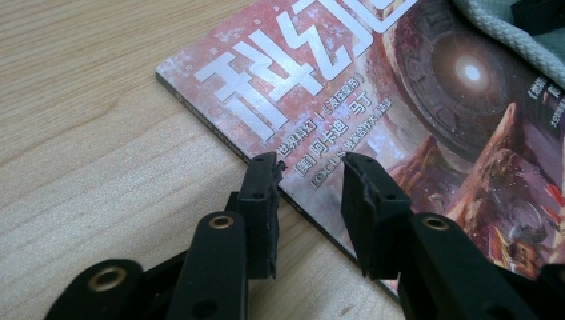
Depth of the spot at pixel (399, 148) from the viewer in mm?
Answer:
~128 mm.
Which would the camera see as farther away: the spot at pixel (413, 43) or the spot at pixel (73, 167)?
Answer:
The spot at pixel (413, 43).
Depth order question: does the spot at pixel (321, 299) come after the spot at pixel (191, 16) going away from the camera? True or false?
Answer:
False.
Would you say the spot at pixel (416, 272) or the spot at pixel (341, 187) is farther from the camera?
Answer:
The spot at pixel (341, 187).
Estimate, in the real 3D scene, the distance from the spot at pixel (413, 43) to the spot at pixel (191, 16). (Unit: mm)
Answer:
~114 mm.
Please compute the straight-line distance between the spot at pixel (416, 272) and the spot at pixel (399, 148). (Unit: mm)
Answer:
~71 mm.
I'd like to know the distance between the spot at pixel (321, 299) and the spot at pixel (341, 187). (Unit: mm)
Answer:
~42 mm.
